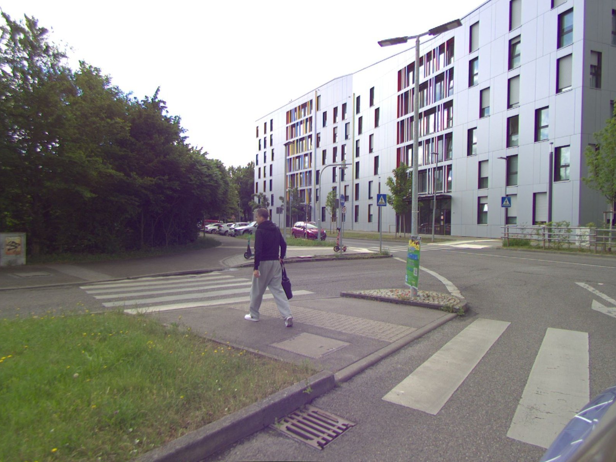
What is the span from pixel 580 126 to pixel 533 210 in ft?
19.1

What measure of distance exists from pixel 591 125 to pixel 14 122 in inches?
1189

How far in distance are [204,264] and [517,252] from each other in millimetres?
14763

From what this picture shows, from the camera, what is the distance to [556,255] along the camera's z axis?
697 inches

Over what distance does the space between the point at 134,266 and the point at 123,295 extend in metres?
5.96

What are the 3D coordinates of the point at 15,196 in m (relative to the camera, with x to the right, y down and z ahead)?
(-12.41, -1.39, 15.37)

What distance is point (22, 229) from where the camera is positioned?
15.7m

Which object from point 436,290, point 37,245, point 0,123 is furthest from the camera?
point 37,245

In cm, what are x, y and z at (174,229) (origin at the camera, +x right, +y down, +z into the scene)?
(-787, -11, 2201)

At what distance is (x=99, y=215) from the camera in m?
16.3

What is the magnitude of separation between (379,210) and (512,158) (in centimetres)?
1586

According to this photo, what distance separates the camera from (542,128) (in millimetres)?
27862

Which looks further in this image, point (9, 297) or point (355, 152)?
point (355, 152)

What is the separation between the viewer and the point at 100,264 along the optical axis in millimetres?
13888

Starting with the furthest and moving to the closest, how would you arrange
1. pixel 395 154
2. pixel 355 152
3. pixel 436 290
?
pixel 355 152
pixel 395 154
pixel 436 290

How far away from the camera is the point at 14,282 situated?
9723mm

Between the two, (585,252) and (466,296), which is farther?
(585,252)

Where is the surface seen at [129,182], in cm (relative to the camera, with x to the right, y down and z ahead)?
(-749, -194, 1551)

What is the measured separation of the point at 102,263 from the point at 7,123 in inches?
217

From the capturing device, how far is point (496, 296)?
8498mm

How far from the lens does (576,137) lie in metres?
25.3

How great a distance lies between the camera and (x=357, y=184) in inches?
2045

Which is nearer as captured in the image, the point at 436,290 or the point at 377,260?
the point at 436,290
